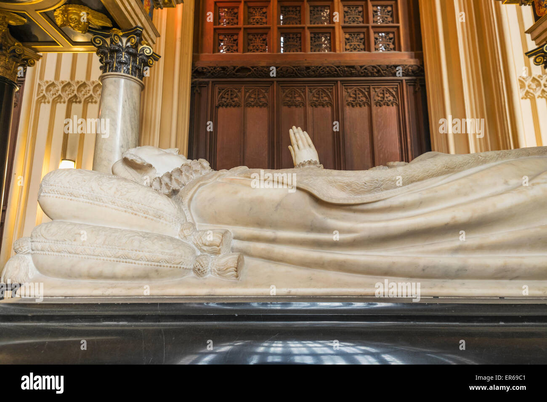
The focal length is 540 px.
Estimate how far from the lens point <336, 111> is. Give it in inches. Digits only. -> 181
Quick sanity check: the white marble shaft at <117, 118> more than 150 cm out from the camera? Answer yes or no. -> yes
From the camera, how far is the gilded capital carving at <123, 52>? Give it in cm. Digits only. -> 355
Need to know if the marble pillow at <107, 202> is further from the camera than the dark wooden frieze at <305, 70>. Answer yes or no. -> no
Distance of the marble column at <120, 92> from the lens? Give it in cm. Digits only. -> 352
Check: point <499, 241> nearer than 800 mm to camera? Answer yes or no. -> no
